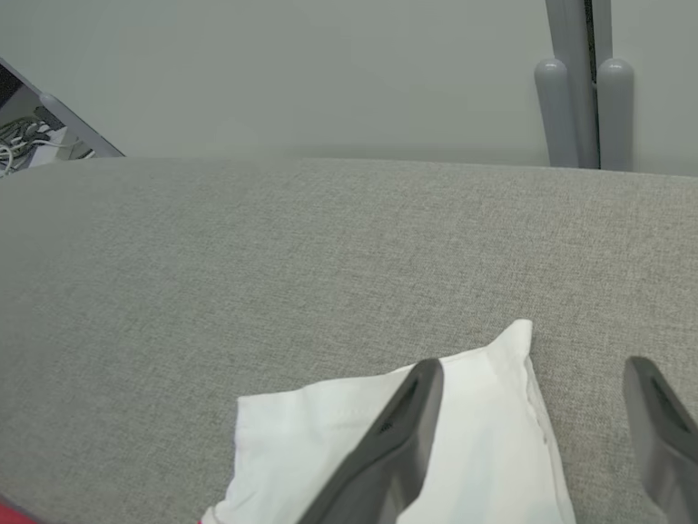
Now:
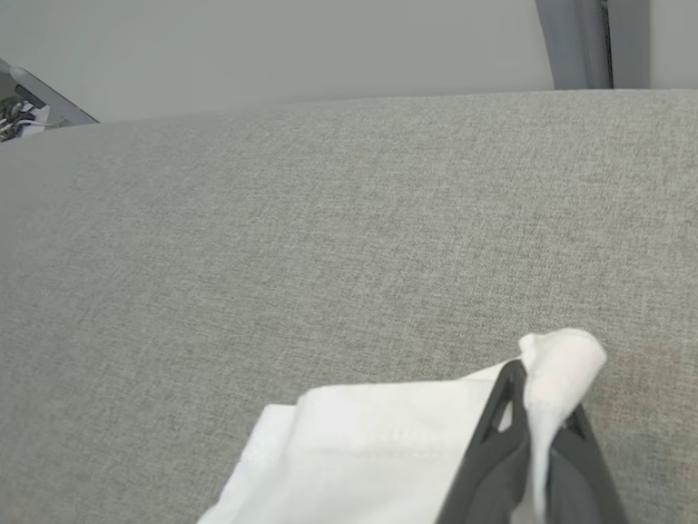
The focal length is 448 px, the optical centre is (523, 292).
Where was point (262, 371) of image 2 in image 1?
[296, 378]
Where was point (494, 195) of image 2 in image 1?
[493, 249]
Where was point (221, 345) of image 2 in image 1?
[259, 355]
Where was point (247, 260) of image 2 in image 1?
[283, 288]
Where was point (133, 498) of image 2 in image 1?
[177, 477]
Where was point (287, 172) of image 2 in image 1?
[320, 217]
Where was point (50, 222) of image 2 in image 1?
[96, 244]
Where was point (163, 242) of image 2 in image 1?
[207, 269]
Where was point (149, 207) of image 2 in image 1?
[193, 238]
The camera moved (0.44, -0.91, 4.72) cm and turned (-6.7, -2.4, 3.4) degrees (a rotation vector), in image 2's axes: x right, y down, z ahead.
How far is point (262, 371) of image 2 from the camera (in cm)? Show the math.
Match in image 1: (296, 378)
Lens distortion: small
Without the rotation = (296, 378) rotated by (6.7, 2.4, -3.4) degrees = (326, 336)
Shift in x = 326 - 262 = 64 px
Pixels from centre = 326 - 523 = -197 px
Depth = (focal length × move right - pixels from centre × move ahead) / shift = (448 × 0.44 - (-197) × 4.72) / 64 = (197.12 - (-929.84)) / 64 = 1126.96 / 64 = 17.6 cm
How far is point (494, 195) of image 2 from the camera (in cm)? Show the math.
Match in image 1: (493, 249)
Lens distortion: small
Without the rotation = (493, 249) rotated by (6.7, 2.4, -3.4) degrees = (507, 197)
Shift in x = 507 - 494 = 13 px
Pixels from centre = 507 - 523 = -16 px
Depth = (focal length × move right - pixels from centre × move ahead) / shift = (448 × 0.44 - (-16) × 4.72) / 13 = (197.12 - (-75.52)) / 13 = 272.64 / 13 = 21.0 cm
